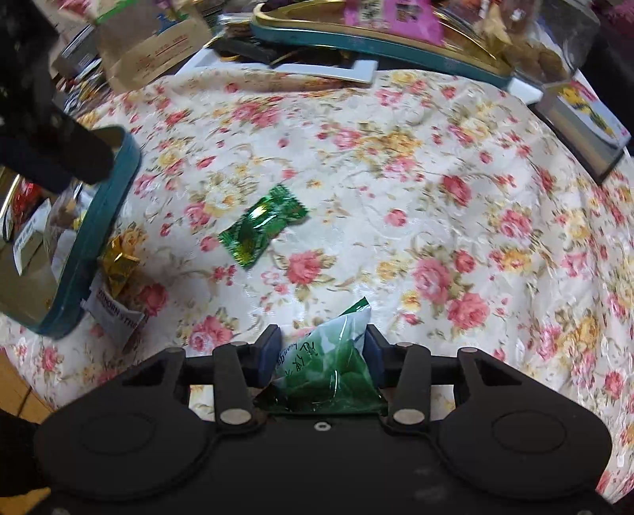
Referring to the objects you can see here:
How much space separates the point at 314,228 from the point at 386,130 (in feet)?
0.35

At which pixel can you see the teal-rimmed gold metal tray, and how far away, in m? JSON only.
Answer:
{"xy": [99, 221], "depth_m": 0.186}

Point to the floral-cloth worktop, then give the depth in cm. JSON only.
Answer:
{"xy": [416, 158], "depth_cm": 21.2}

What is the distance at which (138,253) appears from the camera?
192 millimetres

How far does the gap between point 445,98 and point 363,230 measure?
16.5 centimetres

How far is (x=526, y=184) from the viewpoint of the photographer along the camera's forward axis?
197 millimetres

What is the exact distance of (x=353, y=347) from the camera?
0.12 m

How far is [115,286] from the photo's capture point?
17.3cm

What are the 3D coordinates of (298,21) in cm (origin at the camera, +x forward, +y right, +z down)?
(21.5, -2.5, -22.9)

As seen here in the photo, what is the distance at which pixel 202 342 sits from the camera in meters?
0.17

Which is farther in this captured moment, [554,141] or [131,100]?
[131,100]

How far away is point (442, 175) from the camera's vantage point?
201 mm

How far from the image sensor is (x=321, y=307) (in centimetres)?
17.0

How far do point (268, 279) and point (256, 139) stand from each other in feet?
0.40

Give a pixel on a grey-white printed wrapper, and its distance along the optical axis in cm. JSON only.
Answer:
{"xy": [115, 317], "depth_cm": 16.5}

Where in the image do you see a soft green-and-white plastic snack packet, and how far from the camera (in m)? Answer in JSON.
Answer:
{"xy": [328, 368], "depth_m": 0.115}

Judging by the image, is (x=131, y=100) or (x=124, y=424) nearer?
(x=124, y=424)

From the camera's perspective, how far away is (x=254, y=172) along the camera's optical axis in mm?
214

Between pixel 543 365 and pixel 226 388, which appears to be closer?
pixel 226 388

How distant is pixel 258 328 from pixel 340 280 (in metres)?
0.06

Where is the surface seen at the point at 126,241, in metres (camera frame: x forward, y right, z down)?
(0.197, -0.157, -0.015)

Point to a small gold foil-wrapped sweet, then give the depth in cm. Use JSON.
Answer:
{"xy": [118, 263], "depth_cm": 17.7}

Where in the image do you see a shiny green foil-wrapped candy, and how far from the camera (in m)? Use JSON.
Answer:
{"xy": [263, 226], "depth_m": 0.186}
